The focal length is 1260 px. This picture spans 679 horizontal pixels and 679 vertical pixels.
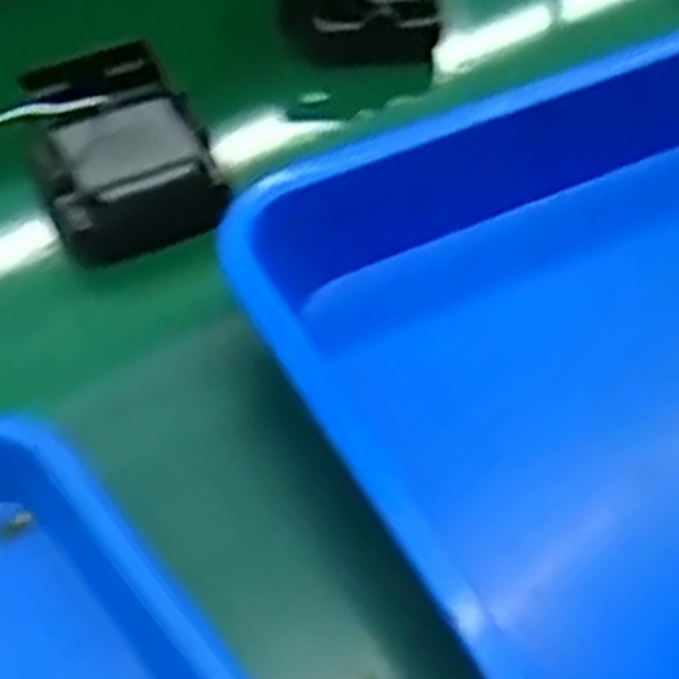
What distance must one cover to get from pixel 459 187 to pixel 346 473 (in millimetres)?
339

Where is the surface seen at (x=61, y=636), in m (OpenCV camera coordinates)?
(-0.091, 0.097, 0.411)

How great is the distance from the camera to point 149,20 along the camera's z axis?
2.564ft

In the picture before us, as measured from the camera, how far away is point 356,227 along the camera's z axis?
726 mm

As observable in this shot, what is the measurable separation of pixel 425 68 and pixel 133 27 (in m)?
0.240

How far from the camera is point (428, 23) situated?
0.598 metres

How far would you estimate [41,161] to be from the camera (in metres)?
0.539

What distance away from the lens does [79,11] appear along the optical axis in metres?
0.776

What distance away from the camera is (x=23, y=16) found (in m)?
0.777

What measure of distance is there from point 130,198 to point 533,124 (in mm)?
263

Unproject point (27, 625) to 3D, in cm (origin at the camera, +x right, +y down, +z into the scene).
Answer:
(-10.3, 9.4, 41.4)

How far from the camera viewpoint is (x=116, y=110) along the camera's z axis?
0.539m

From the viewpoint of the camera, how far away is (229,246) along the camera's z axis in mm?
461

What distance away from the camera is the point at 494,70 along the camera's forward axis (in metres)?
0.616

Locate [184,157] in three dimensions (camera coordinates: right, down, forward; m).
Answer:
(-0.065, -0.076, 0.533)
